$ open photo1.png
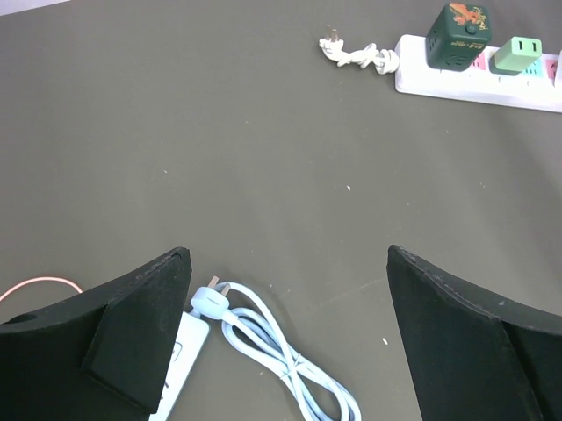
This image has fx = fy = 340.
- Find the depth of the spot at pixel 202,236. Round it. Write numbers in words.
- forty centimetres
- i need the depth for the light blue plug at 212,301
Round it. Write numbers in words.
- thirty-four centimetres
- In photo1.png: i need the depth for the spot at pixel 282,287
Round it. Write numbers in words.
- thirty-nine centimetres
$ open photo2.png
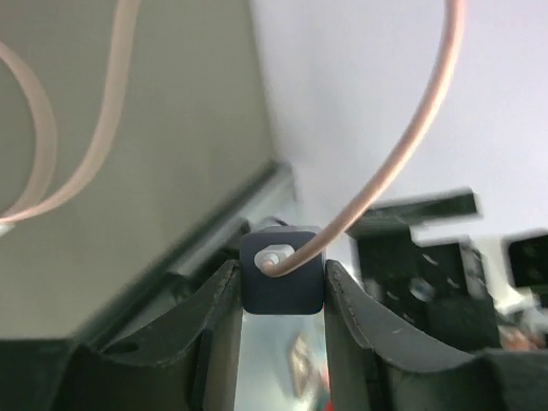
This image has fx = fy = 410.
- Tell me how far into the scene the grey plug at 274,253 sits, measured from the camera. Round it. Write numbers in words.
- fourteen centimetres
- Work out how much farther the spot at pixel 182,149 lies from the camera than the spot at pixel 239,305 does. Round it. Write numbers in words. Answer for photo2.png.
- thirty-seven centimetres
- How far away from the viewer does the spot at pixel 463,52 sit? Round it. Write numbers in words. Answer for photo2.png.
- sixty-two centimetres
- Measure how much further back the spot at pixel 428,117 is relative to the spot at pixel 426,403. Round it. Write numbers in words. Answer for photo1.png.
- thirty-seven centimetres
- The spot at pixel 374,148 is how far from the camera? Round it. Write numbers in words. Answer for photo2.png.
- seventy-five centimetres
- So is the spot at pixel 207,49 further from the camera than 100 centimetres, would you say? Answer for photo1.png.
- no
